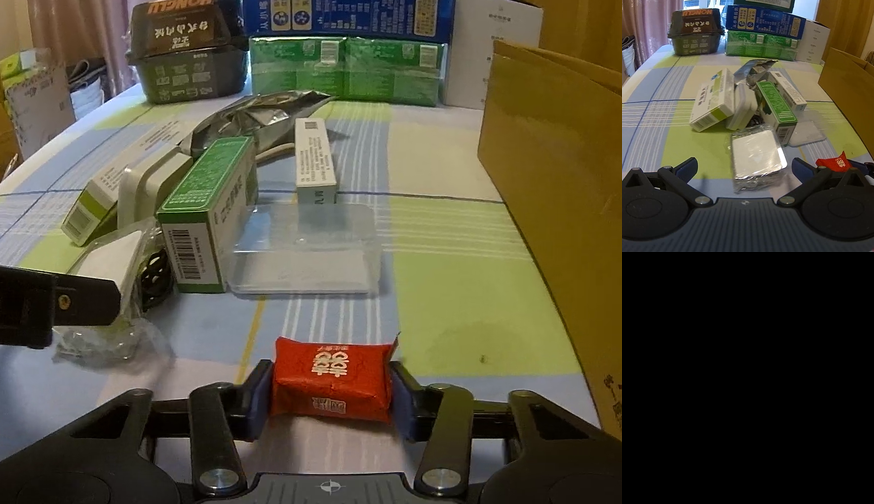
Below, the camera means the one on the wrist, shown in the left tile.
3D dist the open brown cardboard box near (x=610, y=233) to the small red packet near (x=331, y=380) (mm): 149
the open brown cardboard box near (x=610, y=233) distance from viewpoint (mm): 142
the black container near (x=190, y=51) distance from lens (mm): 479
nearest pick (the small red packet near (x=331, y=380), the surface at (x=225, y=235)): small red packet near (x=331, y=380)
